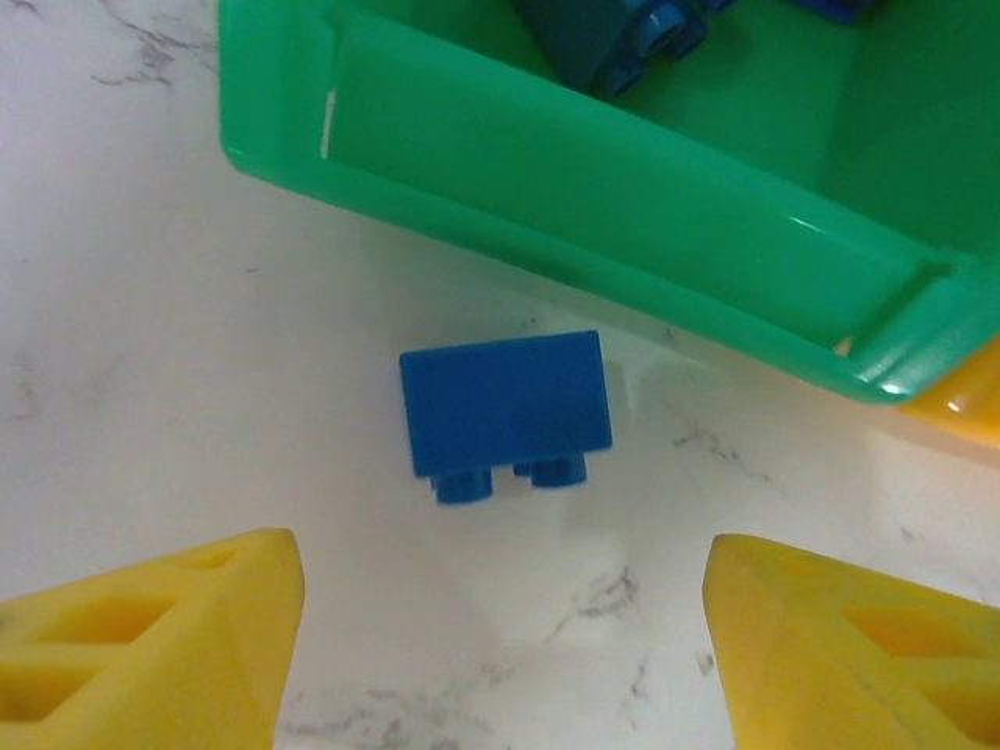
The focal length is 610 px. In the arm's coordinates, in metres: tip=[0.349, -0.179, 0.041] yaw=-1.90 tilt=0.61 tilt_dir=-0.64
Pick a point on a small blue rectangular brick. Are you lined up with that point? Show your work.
Small blue rectangular brick: at (503, 403)
Where the gripper would land, going straight down: (474, 527)
Error right in the picture: about 0.000 m
Error up in the picture: about 0.024 m
Picture right, in the arm's axes = (cos(yaw), sin(yaw)) = (cos(-1.90), sin(-1.90)) = (-0.323, -0.946)
Picture up, in the arm's axes = (-sin(yaw), cos(yaw)) = (0.946, -0.323)
Move = error right * picture right + error up * picture up = 0.000 * (-0.323, -0.946) + 0.024 * (0.946, -0.323) = (0.023, -0.008) m
Target = tip + move = (0.349, -0.179) + (0.023, -0.008) = (0.372, -0.187) m
Length of the move = sqrt(0.023^2 + (-0.008)^2) = 0.024 m
Lined up (within 0.02 m)? 0.024 >= 0.02, so no
